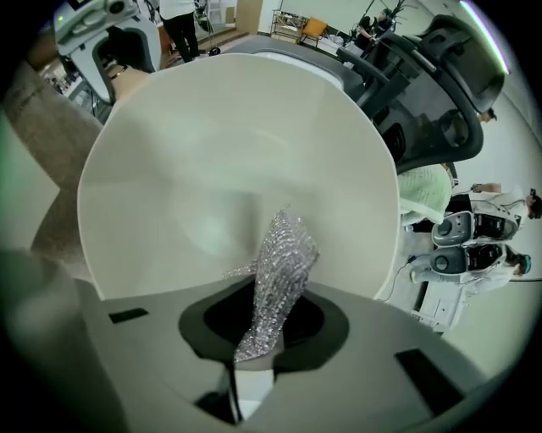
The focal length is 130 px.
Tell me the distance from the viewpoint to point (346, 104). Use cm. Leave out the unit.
10.8
